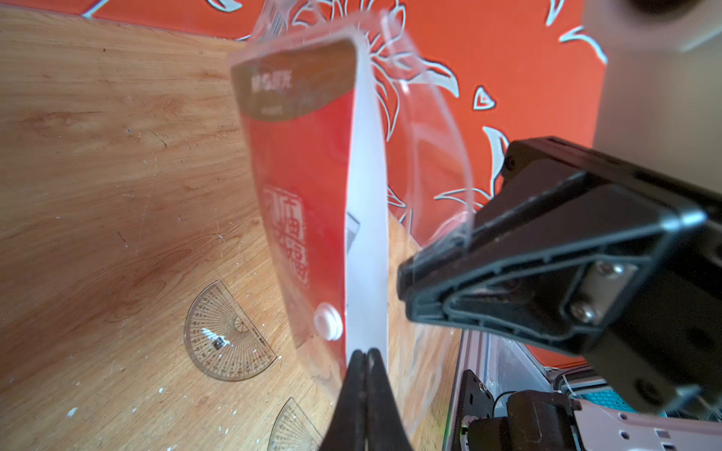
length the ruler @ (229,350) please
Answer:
8.7 cm
